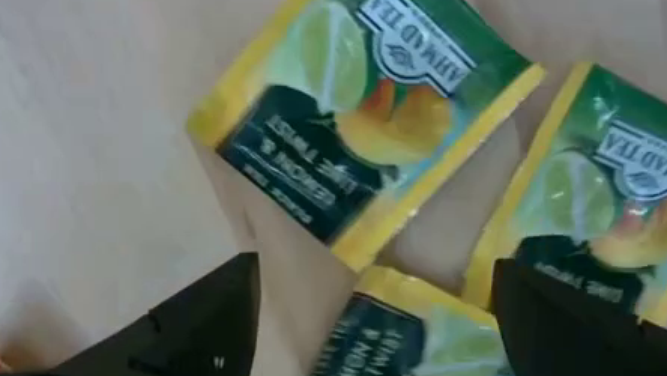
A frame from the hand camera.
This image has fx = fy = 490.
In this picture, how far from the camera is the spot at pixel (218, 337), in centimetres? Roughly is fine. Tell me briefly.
Looking through the camera, the spot at pixel (218, 337) is about 8 centimetres away.

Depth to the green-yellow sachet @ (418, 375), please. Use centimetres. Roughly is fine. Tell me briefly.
The distance between the lens and the green-yellow sachet @ (418, 375) is 15 centimetres.

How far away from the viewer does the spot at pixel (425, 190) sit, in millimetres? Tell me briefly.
The spot at pixel (425, 190) is at a depth of 139 millimetres.

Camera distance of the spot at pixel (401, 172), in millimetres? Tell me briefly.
In camera coordinates, the spot at pixel (401, 172) has a depth of 137 millimetres.

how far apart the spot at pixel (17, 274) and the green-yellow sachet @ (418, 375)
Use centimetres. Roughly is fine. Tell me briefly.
The straight-line distance between the spot at pixel (17, 274) and the green-yellow sachet @ (418, 375) is 13 centimetres.

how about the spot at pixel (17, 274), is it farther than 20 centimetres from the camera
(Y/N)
N.

